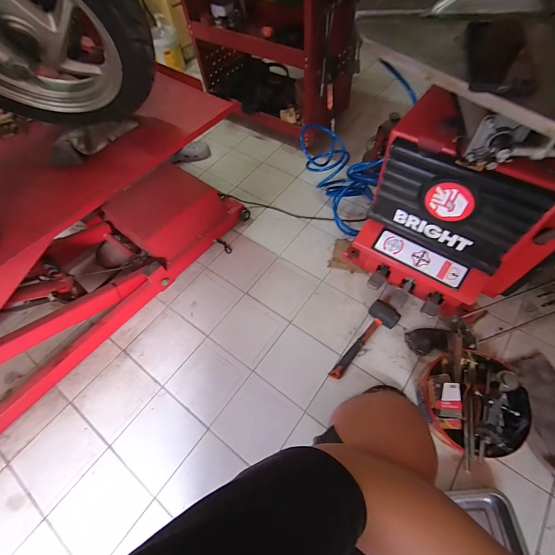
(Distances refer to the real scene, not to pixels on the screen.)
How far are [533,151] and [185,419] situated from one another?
98.0 cm

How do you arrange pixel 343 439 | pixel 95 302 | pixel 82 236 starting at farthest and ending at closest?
pixel 82 236 > pixel 95 302 > pixel 343 439

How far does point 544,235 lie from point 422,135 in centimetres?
38.6

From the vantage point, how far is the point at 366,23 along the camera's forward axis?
51.2 centimetres

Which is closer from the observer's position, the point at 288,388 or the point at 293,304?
the point at 288,388

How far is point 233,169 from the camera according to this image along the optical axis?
1400 millimetres

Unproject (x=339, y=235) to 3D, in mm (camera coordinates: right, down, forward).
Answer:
(244, -159, 1107)

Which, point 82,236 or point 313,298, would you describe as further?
point 82,236

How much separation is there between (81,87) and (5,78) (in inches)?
5.36

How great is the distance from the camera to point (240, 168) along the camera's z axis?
1401 mm

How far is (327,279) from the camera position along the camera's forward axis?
1029 millimetres

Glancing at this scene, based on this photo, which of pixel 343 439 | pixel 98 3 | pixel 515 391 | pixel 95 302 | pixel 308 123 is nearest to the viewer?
pixel 343 439

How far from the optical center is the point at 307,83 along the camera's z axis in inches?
45.07

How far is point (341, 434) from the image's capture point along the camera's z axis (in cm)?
35.1

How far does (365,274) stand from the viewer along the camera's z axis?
102.3 cm

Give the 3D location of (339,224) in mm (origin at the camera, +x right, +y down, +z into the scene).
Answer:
(243, -203, 1109)

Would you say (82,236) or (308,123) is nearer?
(82,236)

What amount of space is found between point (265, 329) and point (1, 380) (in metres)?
0.852

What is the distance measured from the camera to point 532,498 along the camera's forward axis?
0.648 meters

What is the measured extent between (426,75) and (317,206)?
0.813 meters

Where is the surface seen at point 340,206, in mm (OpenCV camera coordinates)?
(266, -294, 1195)

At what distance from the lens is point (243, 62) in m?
1.659

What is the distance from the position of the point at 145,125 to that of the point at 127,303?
557 millimetres
